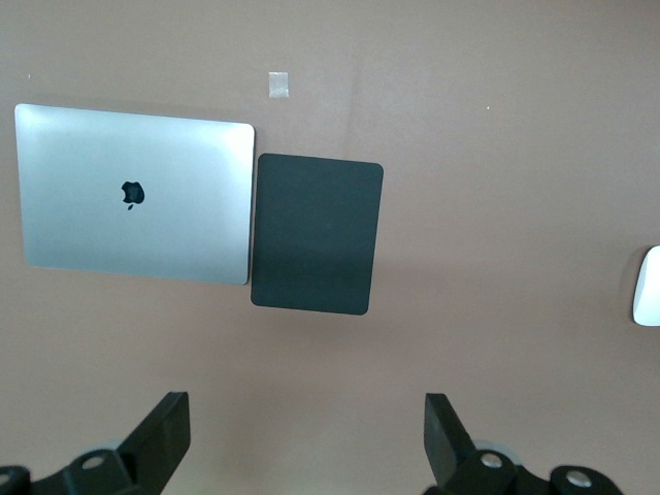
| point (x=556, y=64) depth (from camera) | 48.5 cm. |
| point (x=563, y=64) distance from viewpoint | 48.5 cm. |
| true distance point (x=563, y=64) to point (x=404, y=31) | 19.9 cm. |
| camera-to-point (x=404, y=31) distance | 48.0 cm. |
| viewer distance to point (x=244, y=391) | 58.3 cm. |
